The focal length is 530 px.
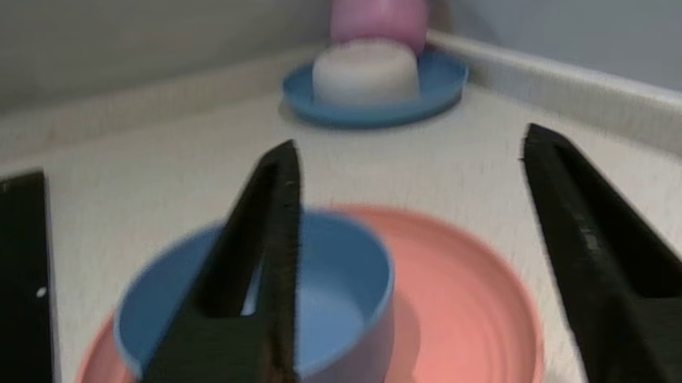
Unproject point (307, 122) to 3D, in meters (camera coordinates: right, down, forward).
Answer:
(-0.034, -0.070, 0.530)

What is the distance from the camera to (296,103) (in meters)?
0.517

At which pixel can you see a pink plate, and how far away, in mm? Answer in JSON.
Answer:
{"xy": [472, 329], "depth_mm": 240}

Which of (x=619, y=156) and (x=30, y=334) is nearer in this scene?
(x=30, y=334)

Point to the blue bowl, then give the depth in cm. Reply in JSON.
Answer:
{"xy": [311, 298], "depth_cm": 27.4}

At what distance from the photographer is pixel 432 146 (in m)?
0.449

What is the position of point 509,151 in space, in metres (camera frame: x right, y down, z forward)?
(0.138, -0.033, 0.427)

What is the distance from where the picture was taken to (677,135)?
0.377 meters

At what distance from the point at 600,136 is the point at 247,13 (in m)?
0.402

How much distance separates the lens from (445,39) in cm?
60.5

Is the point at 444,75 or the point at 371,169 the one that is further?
the point at 444,75

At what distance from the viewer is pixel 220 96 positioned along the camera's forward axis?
1.962ft

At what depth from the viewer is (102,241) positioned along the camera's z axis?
14.75 inches

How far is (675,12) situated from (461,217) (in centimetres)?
22.1

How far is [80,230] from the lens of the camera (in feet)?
1.286

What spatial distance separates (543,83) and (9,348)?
0.447m

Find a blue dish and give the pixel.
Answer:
(440, 91)

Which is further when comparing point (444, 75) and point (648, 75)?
point (444, 75)

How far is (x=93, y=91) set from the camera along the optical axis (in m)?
0.557

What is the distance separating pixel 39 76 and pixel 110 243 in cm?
25.8
